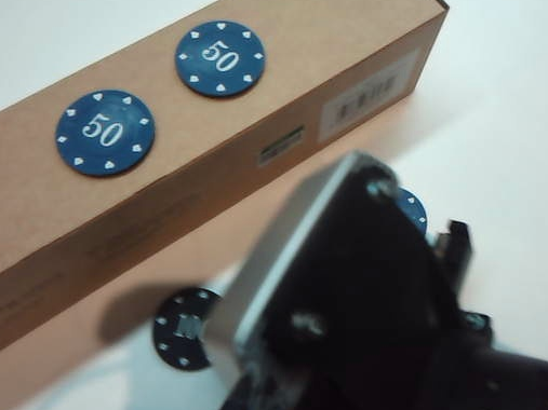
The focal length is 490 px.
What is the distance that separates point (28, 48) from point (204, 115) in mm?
158

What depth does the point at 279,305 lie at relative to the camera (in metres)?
0.108

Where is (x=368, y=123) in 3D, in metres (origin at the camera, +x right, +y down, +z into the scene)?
(0.055, -0.048, 0.282)

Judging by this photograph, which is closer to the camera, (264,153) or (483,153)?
(264,153)

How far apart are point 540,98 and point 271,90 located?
0.178m

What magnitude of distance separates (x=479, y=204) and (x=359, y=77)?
3.98 inches

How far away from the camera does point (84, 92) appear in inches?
8.39

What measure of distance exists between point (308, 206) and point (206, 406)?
0.154 metres

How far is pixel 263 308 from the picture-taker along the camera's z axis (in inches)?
4.17

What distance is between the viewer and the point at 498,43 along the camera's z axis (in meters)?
0.301

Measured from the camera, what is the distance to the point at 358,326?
117mm

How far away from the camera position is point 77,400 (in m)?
0.235

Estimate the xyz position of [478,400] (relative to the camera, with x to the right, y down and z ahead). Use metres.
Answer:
(0.060, 0.058, 0.143)

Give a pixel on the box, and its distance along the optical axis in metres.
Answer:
[45, 216], 0.195 metres

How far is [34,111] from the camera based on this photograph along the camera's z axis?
210 millimetres

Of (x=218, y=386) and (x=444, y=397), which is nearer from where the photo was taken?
(x=444, y=397)

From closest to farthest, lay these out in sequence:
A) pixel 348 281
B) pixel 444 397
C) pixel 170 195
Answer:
pixel 348 281
pixel 444 397
pixel 170 195

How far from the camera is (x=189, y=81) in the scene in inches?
8.33
